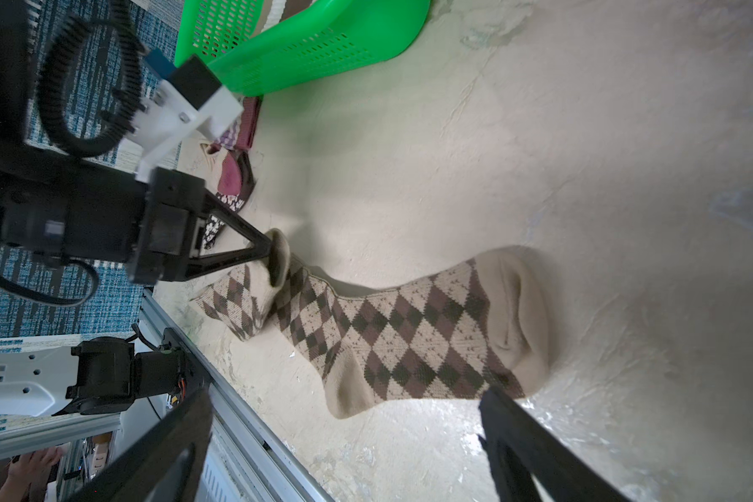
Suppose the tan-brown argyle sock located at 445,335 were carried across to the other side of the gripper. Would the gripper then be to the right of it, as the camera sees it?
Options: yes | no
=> yes
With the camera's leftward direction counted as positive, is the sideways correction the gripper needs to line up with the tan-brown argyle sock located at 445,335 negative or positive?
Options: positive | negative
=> negative
